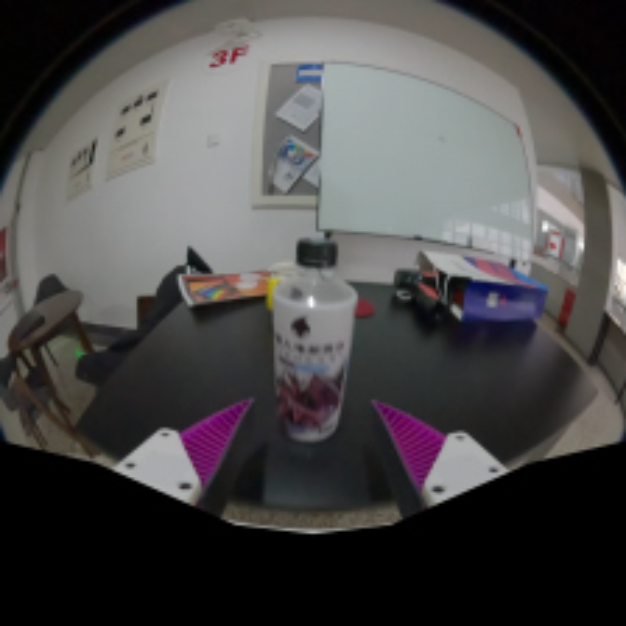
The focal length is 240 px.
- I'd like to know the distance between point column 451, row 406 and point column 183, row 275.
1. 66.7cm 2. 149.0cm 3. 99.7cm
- 1
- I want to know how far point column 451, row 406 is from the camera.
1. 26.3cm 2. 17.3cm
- 1
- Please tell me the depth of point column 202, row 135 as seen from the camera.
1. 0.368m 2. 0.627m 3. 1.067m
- 3
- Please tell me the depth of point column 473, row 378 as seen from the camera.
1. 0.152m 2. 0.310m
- 2
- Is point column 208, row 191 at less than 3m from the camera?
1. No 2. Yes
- 2
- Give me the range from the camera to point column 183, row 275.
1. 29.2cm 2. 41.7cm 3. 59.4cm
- 3
